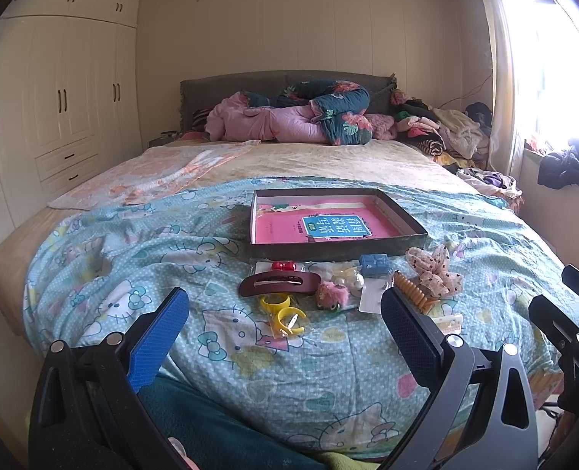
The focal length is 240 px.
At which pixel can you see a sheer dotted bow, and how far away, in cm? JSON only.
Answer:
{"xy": [434, 275], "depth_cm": 28.2}

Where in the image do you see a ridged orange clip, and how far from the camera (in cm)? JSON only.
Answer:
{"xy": [413, 292], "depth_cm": 27.8}

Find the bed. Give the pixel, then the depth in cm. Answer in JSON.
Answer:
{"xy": [207, 273], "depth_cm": 31.6}

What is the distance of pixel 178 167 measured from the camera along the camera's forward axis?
91.6cm

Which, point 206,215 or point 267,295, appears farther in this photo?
point 206,215

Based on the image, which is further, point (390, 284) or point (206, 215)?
point (206, 215)

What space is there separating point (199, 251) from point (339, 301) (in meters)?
0.224

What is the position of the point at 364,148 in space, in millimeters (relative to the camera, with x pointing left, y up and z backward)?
(-438, 493, -1245)

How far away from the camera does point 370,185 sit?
66.8cm

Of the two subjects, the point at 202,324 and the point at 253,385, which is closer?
the point at 253,385

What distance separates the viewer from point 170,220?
1.551 ft

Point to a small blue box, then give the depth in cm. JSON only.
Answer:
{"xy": [374, 265], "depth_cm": 31.3}

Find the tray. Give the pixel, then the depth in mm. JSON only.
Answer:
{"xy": [336, 246], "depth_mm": 341}

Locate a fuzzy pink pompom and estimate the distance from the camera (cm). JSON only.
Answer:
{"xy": [330, 292], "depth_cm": 26.9}

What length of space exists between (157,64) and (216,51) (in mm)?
787

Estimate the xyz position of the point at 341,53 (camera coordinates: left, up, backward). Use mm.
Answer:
(-547, 1831, -1819)

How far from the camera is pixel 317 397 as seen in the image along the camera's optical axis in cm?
19.2

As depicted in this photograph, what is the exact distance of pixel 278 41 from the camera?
1.789 m

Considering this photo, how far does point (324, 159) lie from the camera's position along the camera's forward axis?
0.942m

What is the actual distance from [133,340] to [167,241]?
31.9 cm

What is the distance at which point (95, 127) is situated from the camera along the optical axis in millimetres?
1559

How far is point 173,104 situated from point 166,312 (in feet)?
9.390

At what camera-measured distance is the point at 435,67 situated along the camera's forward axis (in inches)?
67.55
